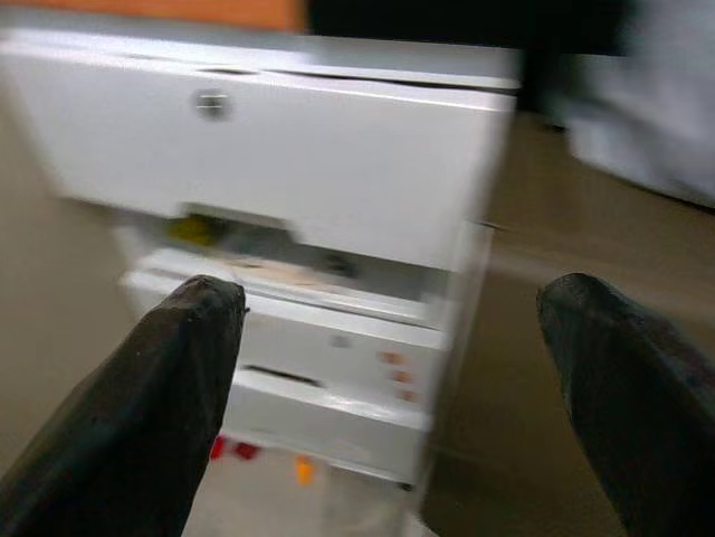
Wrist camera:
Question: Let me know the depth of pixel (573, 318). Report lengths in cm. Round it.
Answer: 9

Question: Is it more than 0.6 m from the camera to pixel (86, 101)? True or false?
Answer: False

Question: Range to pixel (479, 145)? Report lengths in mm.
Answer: 315

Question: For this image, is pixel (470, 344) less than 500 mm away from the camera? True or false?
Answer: True

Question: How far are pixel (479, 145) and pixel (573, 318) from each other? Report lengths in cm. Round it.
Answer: 25

